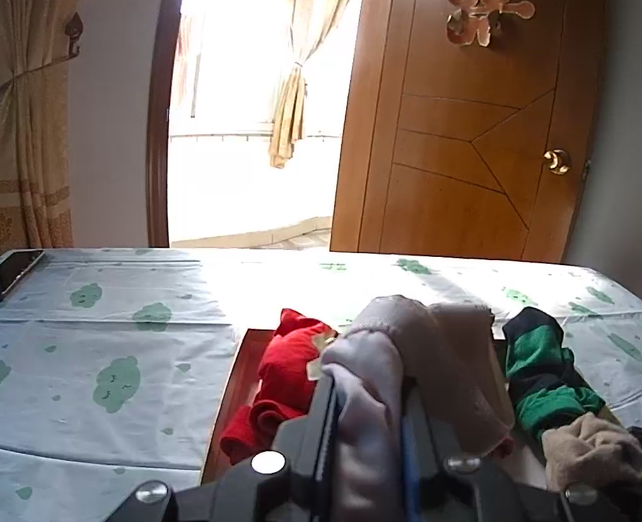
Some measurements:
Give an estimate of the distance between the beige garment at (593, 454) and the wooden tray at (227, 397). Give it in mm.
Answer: roughly 247 mm
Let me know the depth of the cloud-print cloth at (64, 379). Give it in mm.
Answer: roughly 281 mm
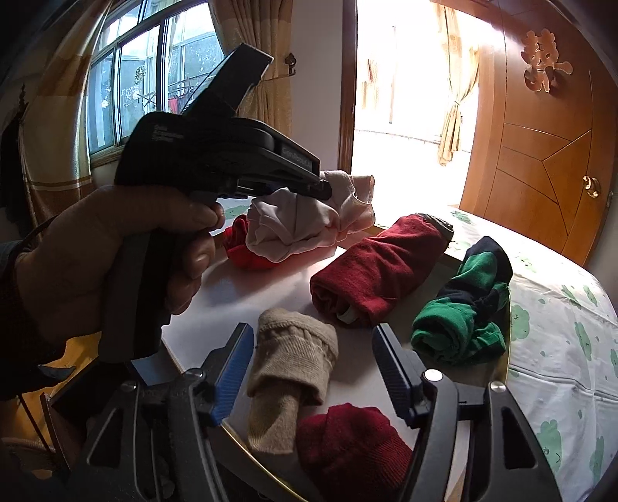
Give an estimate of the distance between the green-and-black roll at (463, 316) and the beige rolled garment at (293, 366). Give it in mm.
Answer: roughly 108 mm
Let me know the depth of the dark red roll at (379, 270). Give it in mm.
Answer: roughly 169 mm
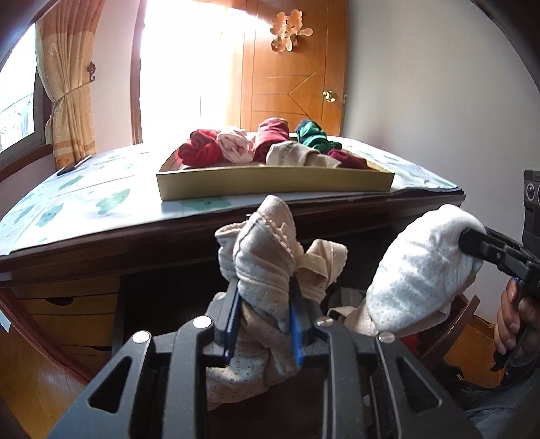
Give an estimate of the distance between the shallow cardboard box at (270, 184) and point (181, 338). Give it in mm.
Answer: roughly 177 mm
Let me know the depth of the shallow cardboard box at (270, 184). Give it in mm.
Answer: roughly 212 mm
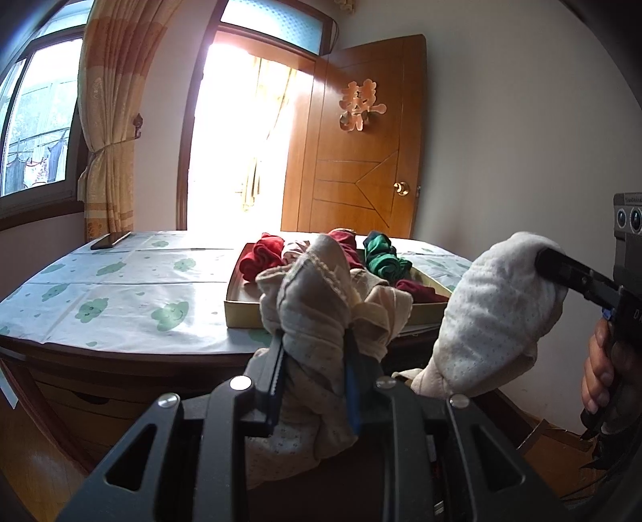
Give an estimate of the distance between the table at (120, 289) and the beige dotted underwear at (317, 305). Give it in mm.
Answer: roughly 347 mm
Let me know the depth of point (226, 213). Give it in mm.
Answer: roughly 2518 mm
